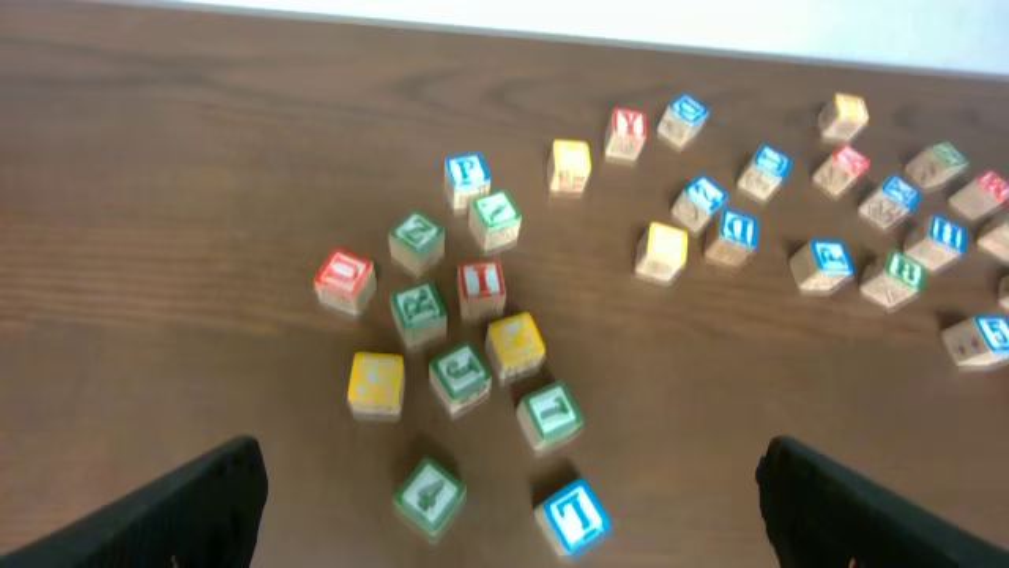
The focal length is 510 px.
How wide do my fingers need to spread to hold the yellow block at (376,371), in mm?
31
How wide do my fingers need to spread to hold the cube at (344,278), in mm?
38
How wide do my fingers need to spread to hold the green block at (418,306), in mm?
30
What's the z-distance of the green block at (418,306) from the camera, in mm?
338
